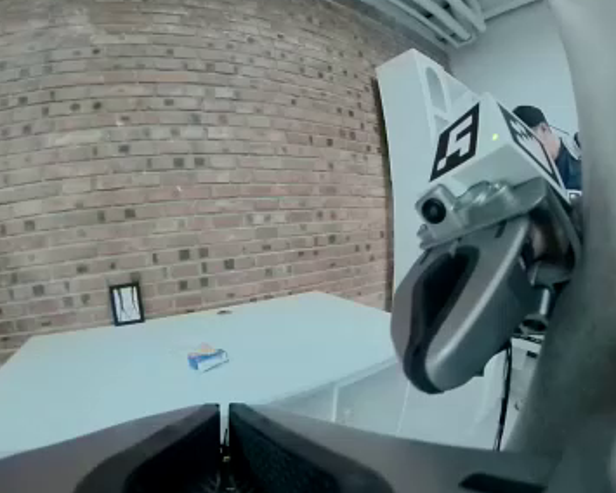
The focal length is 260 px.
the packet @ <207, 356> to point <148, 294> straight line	0.46 m
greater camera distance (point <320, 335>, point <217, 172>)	Point <217, 172>
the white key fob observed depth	Not in view
